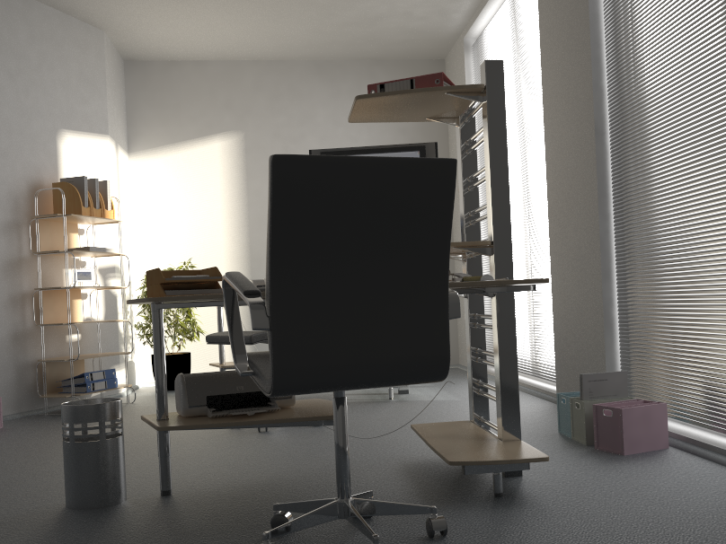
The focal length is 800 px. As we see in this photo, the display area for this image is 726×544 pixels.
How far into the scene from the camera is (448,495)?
2.71 meters

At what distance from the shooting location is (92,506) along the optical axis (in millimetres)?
2816

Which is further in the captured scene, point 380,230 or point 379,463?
point 379,463

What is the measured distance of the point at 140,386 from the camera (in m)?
7.28

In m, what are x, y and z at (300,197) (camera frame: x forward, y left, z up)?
(1.94, 0.15, 0.18)

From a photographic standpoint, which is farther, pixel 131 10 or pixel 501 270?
pixel 131 10

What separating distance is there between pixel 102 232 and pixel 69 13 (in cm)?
168

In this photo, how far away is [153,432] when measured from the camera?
4.54 meters

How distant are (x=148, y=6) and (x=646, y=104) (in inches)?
159

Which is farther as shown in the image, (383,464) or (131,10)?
(131,10)

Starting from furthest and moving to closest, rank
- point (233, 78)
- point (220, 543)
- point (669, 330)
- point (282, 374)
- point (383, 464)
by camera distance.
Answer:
point (233, 78), point (669, 330), point (383, 464), point (220, 543), point (282, 374)

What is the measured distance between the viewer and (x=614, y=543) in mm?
2093

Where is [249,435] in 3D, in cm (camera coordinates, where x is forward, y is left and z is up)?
(423, 60, -87)

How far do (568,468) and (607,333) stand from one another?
1247mm

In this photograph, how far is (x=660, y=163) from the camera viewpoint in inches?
140

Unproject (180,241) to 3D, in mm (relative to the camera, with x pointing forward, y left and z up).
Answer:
(7455, 1684, 283)

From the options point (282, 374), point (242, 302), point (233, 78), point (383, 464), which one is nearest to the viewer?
point (282, 374)

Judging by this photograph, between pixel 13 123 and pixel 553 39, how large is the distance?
3714mm

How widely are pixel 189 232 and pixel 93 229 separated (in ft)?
3.88

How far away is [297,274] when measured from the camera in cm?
199

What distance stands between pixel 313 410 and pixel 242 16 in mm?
4359

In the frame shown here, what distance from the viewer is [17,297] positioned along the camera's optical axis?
5629 millimetres

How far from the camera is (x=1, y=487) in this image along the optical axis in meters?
3.26
